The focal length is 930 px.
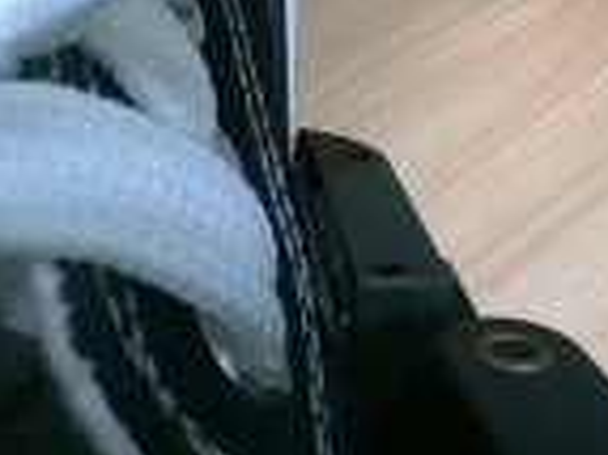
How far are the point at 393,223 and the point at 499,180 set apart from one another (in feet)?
0.479

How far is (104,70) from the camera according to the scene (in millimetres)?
84

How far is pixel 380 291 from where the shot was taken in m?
0.084

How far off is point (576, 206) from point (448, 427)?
17.4 centimetres

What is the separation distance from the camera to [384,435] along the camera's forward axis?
0.087m

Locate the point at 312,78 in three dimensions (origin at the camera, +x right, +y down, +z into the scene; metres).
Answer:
(0.001, -0.036, 0.224)

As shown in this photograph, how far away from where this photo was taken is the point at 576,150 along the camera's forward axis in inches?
9.49

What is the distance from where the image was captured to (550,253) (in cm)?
23.7

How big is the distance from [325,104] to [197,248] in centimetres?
15.5

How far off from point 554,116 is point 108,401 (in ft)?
0.633

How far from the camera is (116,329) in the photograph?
7.0 centimetres

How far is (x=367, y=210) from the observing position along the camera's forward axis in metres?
0.096

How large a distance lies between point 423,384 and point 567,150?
17.1 centimetres

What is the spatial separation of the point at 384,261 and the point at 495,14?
166 millimetres

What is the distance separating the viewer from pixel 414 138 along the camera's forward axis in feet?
0.753

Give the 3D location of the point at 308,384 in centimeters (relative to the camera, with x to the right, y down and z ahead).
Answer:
(0.0, 1.4, 8.2)

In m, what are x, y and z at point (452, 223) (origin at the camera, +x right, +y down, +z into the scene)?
(0.035, -0.001, 0.230)

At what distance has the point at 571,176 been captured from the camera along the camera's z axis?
0.240 m
